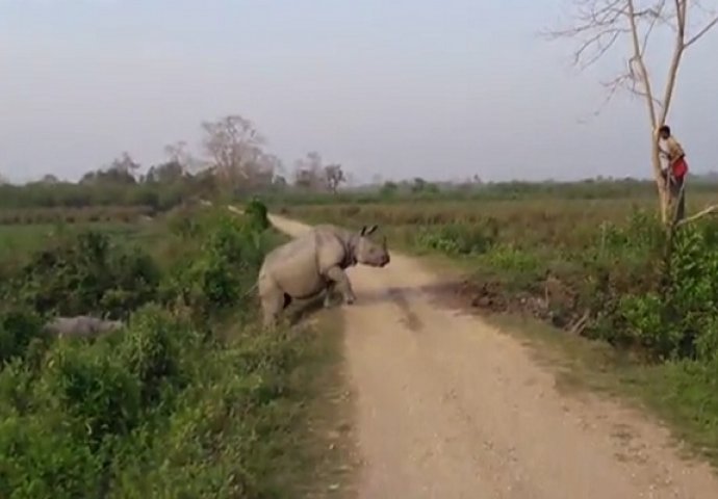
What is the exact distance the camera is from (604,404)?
923cm

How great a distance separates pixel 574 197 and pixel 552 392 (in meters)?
51.0

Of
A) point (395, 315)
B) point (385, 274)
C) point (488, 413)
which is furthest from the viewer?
point (385, 274)

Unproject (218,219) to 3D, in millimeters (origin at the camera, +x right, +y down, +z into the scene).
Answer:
(-3891, -818, 28828)

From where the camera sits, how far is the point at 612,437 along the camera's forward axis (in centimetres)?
822

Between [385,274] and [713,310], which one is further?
[385,274]

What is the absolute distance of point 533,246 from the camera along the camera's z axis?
22641 mm

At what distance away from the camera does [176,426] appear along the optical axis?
28.1 ft

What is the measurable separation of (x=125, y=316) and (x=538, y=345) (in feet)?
31.8

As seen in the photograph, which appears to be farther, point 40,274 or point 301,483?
point 40,274

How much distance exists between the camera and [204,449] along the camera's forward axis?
7809 millimetres

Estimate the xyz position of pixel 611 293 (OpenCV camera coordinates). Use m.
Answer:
(3.23, 0.57, 13.36)

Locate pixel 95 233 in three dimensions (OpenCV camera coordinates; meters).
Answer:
(-5.64, -0.34, 22.34)

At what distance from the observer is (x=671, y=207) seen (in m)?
13.3

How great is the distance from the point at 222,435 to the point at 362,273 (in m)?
11.1

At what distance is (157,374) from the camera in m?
11.0

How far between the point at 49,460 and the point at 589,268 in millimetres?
8535

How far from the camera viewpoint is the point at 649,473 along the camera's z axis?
23.8ft

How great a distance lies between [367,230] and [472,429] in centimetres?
808

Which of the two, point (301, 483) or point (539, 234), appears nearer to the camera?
point (301, 483)

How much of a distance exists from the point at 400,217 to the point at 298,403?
3168 cm

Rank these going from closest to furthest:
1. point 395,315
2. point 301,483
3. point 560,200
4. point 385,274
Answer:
point 301,483, point 395,315, point 385,274, point 560,200

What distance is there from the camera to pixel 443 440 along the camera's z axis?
820 cm
